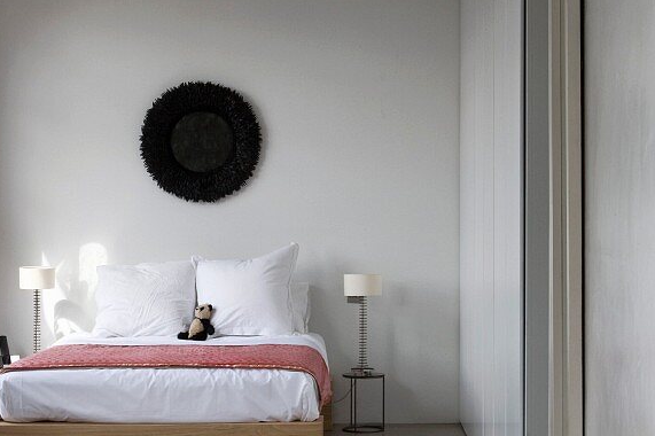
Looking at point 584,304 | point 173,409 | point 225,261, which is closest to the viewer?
point 584,304

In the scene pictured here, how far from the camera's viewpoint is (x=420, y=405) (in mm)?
6966

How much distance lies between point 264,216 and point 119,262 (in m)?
0.96

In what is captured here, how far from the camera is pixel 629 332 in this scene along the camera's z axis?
201 centimetres

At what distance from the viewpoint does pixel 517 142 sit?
4032mm

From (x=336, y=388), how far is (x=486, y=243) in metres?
2.10

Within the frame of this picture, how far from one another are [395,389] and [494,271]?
2313 mm

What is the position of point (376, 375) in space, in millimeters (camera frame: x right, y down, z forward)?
(301, 959, 6587)

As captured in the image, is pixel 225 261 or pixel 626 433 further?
pixel 225 261

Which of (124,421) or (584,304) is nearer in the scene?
(584,304)

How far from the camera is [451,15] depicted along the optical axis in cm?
690

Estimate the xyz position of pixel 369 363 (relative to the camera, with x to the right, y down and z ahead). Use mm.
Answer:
(275, 933, 6972)

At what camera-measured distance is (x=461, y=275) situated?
683cm

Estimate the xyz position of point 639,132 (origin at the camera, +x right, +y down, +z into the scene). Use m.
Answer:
(0.56, -0.15, 1.91)

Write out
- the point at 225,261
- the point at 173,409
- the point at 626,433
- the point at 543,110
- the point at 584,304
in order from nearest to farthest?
the point at 626,433 < the point at 584,304 < the point at 543,110 < the point at 173,409 < the point at 225,261

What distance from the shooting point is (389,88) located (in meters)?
6.96

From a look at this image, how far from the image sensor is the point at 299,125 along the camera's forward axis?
6.98 meters

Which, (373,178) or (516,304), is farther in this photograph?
(373,178)

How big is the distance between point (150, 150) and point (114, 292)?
95cm

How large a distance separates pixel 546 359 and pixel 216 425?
208cm

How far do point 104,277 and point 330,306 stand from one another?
1.42 meters

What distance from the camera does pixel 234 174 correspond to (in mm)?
6969

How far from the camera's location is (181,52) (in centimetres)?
698
